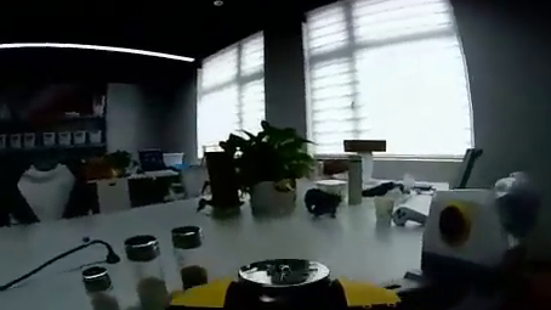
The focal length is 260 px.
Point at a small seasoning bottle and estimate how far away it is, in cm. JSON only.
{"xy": [97, 281], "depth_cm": 25.3}
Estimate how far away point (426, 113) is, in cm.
197.8
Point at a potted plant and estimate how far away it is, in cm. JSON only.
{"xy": [272, 158], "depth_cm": 96.6}
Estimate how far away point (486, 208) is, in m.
0.12
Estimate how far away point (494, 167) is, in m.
1.54
